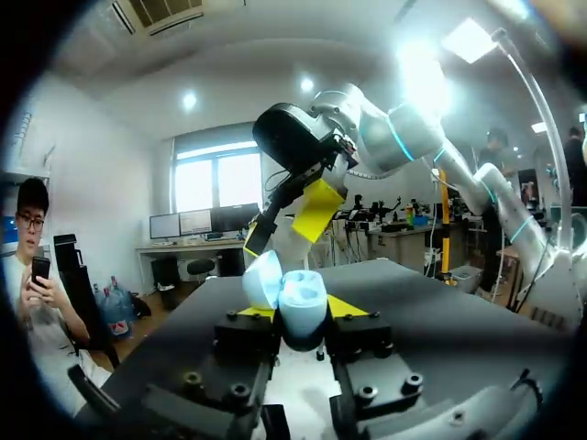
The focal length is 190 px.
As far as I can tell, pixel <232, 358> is 60 millimetres from the camera.
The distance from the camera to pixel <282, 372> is 189 millimetres.
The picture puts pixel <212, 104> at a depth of 2023 millimetres.
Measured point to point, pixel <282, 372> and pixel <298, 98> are 2807 millimetres apart.
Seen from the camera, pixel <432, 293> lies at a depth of 342 millimetres.
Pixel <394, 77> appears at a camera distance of 1748 millimetres.
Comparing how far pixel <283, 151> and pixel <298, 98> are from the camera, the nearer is pixel <283, 151>.
